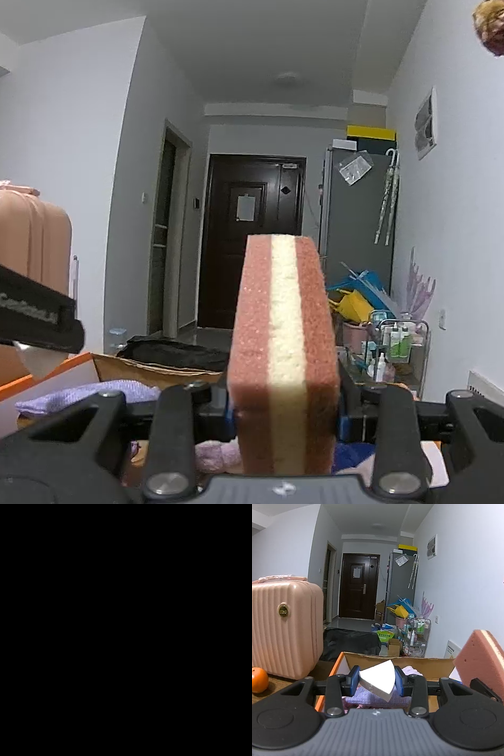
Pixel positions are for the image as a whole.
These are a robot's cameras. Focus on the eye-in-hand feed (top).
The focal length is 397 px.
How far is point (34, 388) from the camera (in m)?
0.277
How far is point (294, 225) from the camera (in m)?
4.728
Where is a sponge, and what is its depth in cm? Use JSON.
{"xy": [283, 348], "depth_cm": 10.8}
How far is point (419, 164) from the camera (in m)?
2.218
